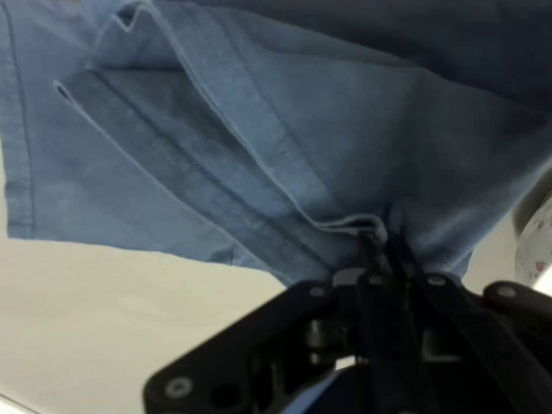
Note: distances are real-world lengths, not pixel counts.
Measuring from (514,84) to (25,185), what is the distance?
0.264m

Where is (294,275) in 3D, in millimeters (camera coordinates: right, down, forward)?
(8, 28, 171)

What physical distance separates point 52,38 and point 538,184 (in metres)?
0.311

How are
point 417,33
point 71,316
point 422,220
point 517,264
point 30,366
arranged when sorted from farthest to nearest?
point 30,366, point 71,316, point 517,264, point 417,33, point 422,220

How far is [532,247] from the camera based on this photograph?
26.2 centimetres

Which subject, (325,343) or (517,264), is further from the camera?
(517,264)

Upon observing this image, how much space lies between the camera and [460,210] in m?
0.164

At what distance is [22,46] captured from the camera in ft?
0.665

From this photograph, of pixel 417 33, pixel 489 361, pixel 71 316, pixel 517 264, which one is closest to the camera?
pixel 489 361

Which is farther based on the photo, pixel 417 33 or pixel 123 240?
pixel 123 240

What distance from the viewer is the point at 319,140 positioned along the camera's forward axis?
16.9 cm

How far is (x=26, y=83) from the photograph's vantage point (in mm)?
213

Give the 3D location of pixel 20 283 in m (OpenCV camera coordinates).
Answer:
(-0.196, 0.059, 0.338)

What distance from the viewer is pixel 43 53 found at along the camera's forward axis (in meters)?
0.202

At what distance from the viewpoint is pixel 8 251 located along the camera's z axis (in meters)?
0.313

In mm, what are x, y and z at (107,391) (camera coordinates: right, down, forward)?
(-186, 205, 480)

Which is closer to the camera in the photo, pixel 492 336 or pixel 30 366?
pixel 492 336

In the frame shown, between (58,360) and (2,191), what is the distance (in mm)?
222

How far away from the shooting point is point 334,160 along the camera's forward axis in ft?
0.556

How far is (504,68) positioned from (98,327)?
0.372 m

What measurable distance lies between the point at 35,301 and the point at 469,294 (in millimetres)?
347

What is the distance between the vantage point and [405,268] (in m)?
0.136

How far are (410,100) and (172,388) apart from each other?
142 mm
